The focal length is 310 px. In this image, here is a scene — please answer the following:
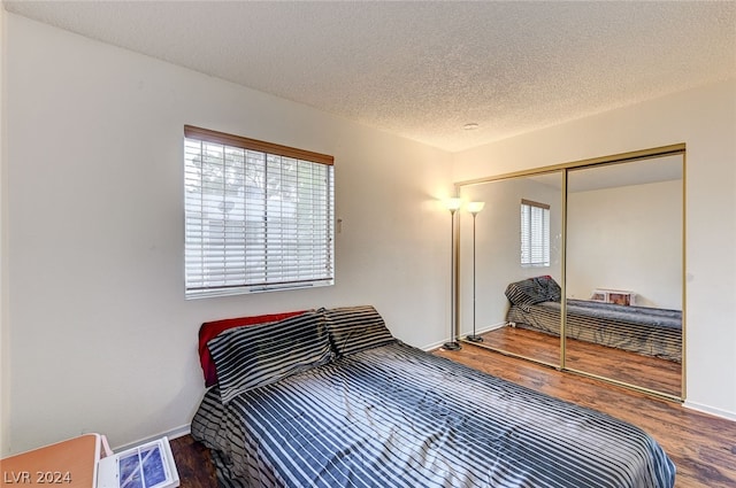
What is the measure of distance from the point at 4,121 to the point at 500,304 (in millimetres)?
4373

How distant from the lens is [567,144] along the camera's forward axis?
121 inches

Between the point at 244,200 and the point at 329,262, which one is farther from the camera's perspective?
the point at 329,262

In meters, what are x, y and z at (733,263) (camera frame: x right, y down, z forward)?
(2.64, 0.14, 2.25)

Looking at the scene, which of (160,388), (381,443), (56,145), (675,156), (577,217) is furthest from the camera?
(577,217)

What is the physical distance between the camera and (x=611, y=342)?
3141mm

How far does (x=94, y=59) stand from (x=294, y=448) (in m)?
2.41

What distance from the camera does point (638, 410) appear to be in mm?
2389

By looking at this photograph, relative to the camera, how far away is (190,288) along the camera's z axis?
7.04 feet

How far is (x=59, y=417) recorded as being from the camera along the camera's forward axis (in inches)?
67.4

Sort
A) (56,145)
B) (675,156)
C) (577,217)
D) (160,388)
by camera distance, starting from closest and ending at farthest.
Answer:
(56,145) < (160,388) < (675,156) < (577,217)

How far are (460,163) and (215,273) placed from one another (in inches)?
123

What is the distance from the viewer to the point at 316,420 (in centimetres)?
162

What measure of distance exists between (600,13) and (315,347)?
2.66 metres

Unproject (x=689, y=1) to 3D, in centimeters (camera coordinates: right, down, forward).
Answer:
(159, -120, 153)

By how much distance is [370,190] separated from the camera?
3.15 metres

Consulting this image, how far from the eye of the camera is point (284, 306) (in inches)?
101

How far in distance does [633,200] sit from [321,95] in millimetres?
2975

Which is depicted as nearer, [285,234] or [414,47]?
[414,47]

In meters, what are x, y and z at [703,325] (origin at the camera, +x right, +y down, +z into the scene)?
(2.56, 0.62, 2.37)

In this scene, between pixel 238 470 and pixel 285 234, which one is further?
pixel 285 234

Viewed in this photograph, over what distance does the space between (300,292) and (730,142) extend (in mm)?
3435

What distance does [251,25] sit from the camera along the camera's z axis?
5.61 ft
